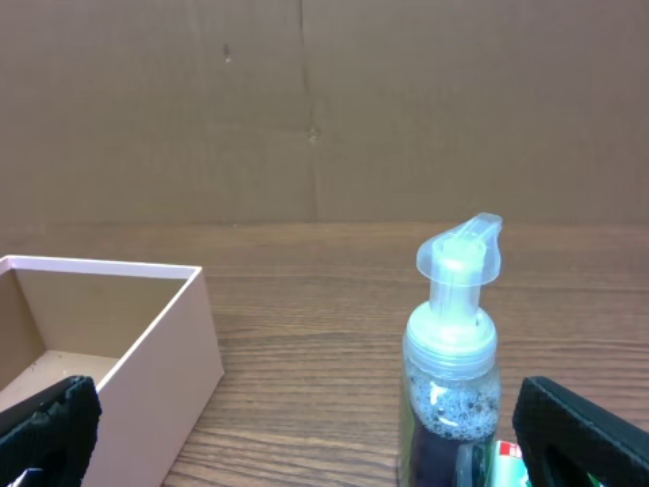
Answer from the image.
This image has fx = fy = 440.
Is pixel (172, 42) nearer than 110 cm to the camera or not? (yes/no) Yes.
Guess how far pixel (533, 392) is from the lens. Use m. The camera is 0.090 m from pixel (533, 392).
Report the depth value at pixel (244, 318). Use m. Pixel (244, 318) sits about 0.438 m away.
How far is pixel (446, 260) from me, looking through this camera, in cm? About 18.1 cm.
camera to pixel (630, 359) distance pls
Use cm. About 36.4 cm from the camera.
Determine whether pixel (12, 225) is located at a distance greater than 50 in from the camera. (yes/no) No.
